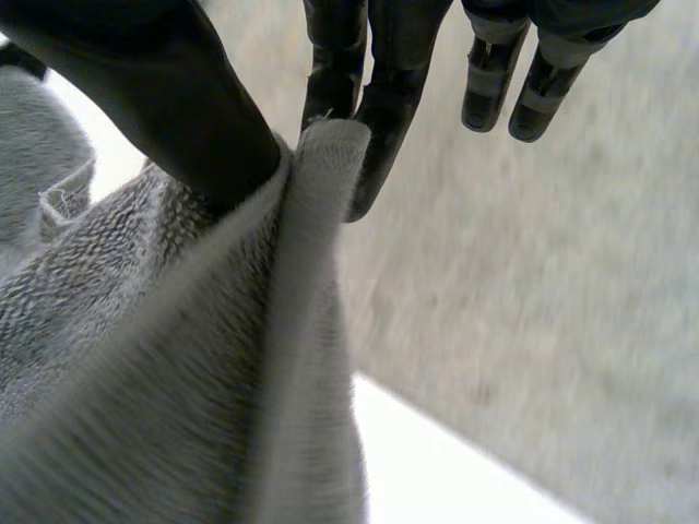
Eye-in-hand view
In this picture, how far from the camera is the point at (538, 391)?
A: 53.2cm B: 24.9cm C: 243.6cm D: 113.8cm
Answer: A
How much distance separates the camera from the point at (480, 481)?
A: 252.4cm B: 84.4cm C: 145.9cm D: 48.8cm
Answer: D
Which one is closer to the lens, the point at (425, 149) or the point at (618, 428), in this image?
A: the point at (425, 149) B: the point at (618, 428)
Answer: B
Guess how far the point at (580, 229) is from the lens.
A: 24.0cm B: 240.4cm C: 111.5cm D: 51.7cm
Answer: D
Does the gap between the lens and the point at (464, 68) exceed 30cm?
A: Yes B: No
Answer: A
